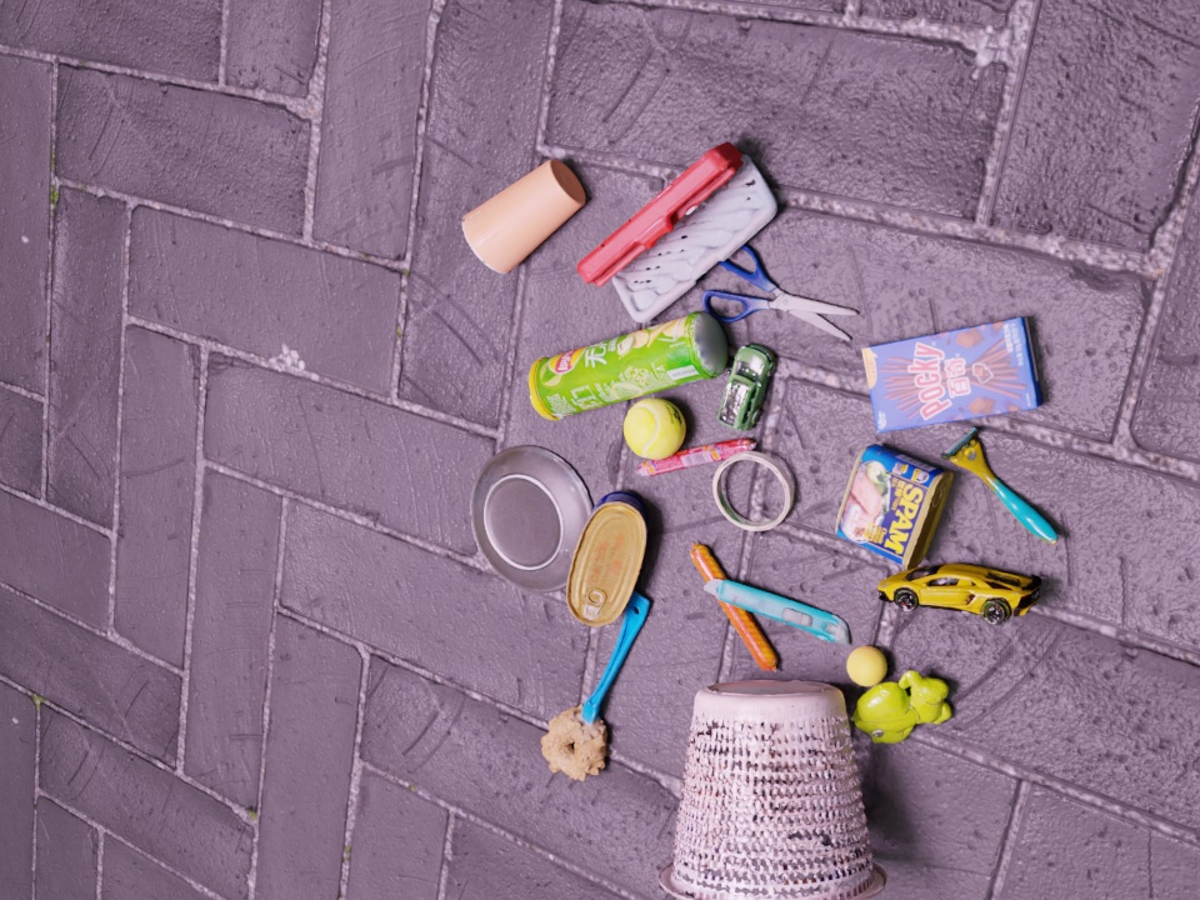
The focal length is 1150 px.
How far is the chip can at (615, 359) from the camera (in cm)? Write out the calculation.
Edge pixels: (529, 392), (727, 339)
Actual size across the line of sight ≈ 21.7 cm
Size in pixels = √((727 − 529)² + (392 − 339)²) = 205 px
Depth = focal length × actual size / size in pixels = 1150 × 21.7 / 205 = 121.7 cm
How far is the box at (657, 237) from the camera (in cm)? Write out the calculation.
Edge pixels: (594, 285), (746, 154)
Actual size across the line of sight ≈ 20.3 cm
Size in pixels = √((746 − 594)² + (285 − 154)²) = 201 px
Depth = focal length × actual size / size in pixels = 1150 × 20.3 / 201 = 116.1 cm
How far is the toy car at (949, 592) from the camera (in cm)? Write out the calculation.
Edge pixels: (882, 580), (1035, 603)
Actual size across the line of sight ≈ 14.7 cm
Size in pixels = √((1035 − 882)² + (603 − 580)²) = 155 px
Depth = focal length × actual size / size in pixels = 1150 × 14.7 / 155 = 109.1 cm
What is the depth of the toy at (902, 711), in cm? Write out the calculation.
Edge pixels: (855, 726), (948, 684)
Actual size across the line of sight ≈ 10.2 cm
Size in pixels = √((948 − 855)² + (726 − 684)²) = 102 px
Depth = focal length × actual size / size in pixels = 1150 × 10.2 / 102 = 115.0 cm
